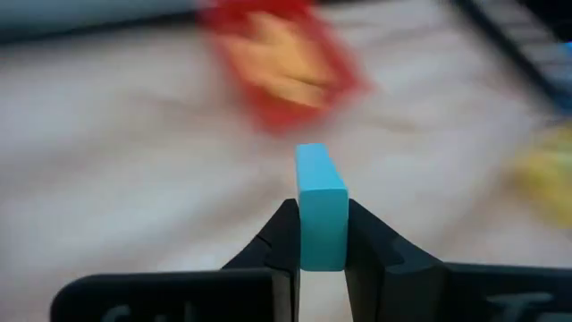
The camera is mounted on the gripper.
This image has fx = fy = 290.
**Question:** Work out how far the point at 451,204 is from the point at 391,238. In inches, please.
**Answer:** 12.6 inches.

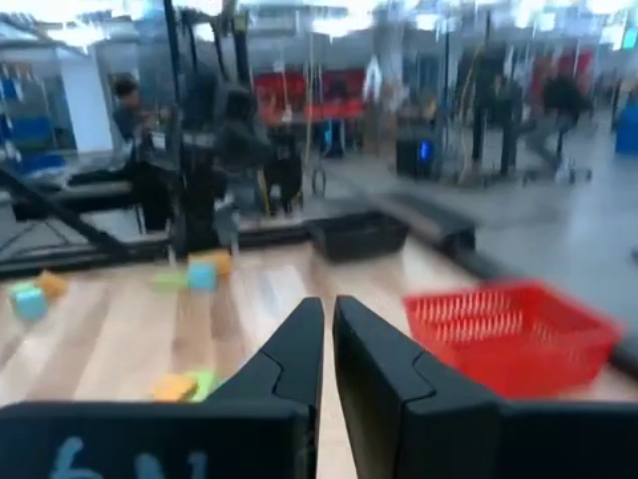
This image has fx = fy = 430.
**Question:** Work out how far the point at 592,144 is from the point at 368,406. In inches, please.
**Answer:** 197.4 inches.

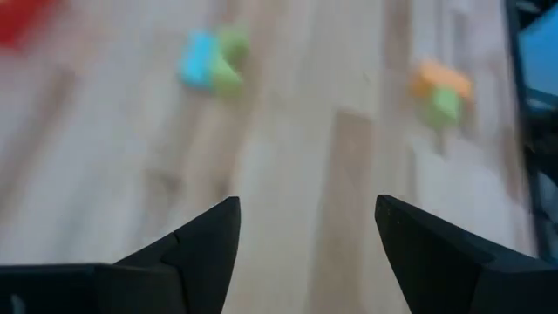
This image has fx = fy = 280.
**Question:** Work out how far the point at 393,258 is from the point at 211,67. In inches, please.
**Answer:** 10.5 inches.

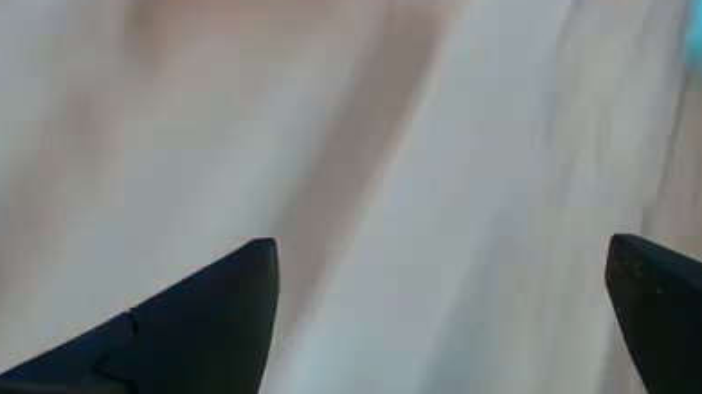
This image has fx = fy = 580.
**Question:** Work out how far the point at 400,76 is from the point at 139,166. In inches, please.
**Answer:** 4.1 inches.

